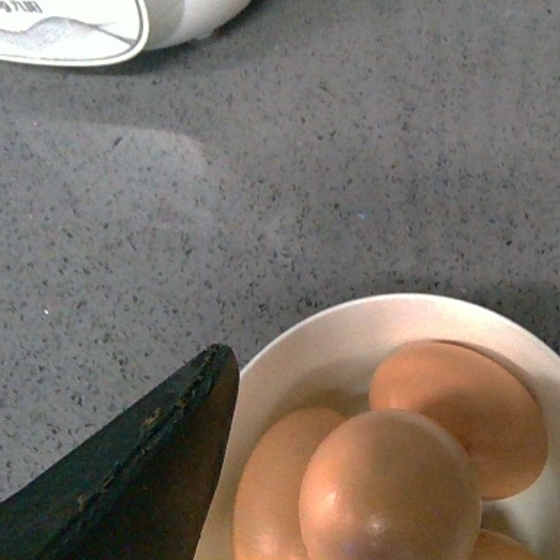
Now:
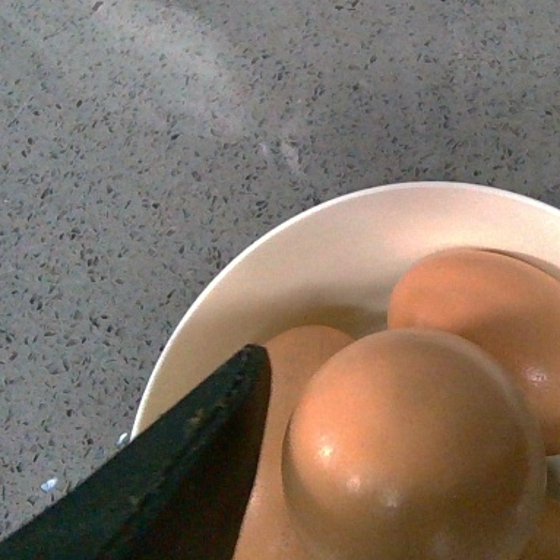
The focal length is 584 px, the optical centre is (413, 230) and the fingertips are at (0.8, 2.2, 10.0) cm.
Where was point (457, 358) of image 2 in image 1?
[420, 431]
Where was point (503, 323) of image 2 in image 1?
[456, 402]
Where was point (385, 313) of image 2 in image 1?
[367, 394]
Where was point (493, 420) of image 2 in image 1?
[443, 474]
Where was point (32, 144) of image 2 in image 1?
[68, 262]
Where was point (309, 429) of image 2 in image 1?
[316, 485]
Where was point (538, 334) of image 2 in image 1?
[483, 409]
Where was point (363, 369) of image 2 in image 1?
[351, 442]
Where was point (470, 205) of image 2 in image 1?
[432, 310]
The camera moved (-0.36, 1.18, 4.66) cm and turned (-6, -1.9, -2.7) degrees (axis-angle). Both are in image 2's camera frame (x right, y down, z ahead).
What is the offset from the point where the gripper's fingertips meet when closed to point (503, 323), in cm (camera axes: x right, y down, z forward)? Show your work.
Same point in image 1: (456, 402)
Lens distortion: small
With the camera's turn undone = (456, 402) rotated by (6, 1.9, 2.7) degrees = (468, 340)
Parallax in x = 468 - 503 = -35 px
Pixels from centre = 468 - 413 = 55 px
Depth = (focal length * move right - pixels from centre * move ahead) / parallax = (584 * (-0.36) - 55 * 4.66) / (-35) = (-210.24 - 256.3) / (-35) = -466.54 / (-35) = 13.3 cm
Right of the camera = (x - centre x) * depth / focal length = (503 - 413) * 13.3 / 584 = 2.0 cm
Down from the camera = (y - centre y) * depth / focal length = (323 - 230) * 13.3 / 584 = 2.1 cm
From the fingertips = (right, down, depth) - fingertips = (2.0, 2.1, 13.3) - (0.8, 2.2, 10.0) = (1.2, -0.1, 3.3) cm
Would the fingertips close on that exact spot? no
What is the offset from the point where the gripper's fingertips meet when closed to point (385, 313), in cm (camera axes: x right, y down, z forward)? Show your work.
Same point in image 1: (367, 394)
Lens distortion: small
With the camera's turn undone = (367, 394) rotated by (6, 1.9, 2.7) degrees = (381, 328)
Parallax in y = 328 - 313 = 15 px
Pixels from centre = 328 - 230 = 98 px
Depth = (focal length * move down - pixels from centre * move ahead) / parallax = (584 * 1.18 - 98 * 4.66) / 15 = (689.12 - 456.68) / 15 = 232.44 / 15 = 15.5 cm
Right of the camera = (x - centre x) * depth / focal length = (385 - 413) * 15.5 / 584 = -0.7 cm
Down from the camera = (y - centre y) * depth / focal length = (313 - 230) * 15.5 / 584 = 2.2 cm
From the fingertips = (right, down, depth) - fingertips = (-0.7, 2.2, 15.5) - (0.8, 2.2, 10.0) = (-1.5, 0.0, 5.5) cm
Would the fingertips close on that exact spot? no
